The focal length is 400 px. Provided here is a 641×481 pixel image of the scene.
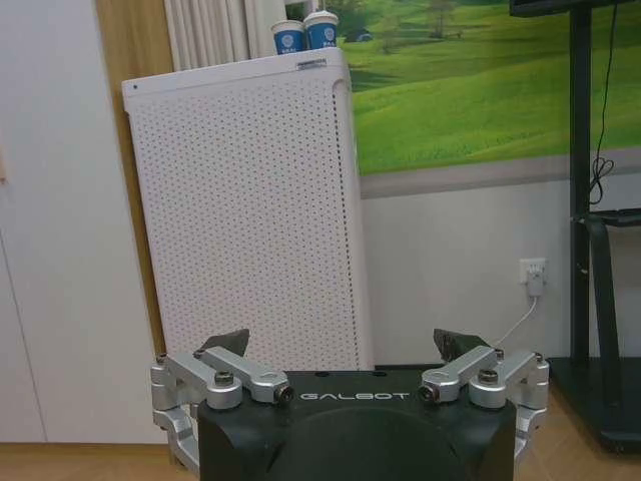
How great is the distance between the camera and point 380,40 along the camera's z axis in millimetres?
1306

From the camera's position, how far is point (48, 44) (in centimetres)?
96.7

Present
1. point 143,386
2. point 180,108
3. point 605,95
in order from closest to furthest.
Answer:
point 180,108, point 143,386, point 605,95

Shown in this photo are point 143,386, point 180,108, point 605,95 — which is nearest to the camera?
point 180,108

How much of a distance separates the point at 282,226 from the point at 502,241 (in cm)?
81.5

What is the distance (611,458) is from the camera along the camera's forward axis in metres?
1.003

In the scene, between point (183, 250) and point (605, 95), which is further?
point (605, 95)

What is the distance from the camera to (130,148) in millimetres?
1013

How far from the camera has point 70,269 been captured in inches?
41.83

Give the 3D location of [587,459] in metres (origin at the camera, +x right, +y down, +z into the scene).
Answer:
(0.684, 0.550, 1.009)

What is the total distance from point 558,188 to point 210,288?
45.15 inches

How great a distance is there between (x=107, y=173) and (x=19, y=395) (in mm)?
733

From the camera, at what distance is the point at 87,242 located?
1.042 meters

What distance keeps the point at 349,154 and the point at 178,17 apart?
80.4 centimetres

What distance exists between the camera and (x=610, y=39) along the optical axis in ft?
3.902

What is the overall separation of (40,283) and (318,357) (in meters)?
0.798

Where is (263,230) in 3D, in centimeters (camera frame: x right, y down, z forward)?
(-14.4, -3.8, 97.9)

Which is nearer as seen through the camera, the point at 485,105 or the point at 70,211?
the point at 70,211

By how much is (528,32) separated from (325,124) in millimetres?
818

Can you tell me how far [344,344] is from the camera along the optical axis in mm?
996

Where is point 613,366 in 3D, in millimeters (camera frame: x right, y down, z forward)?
(796, 328, 1067)

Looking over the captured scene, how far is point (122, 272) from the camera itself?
1.042 metres
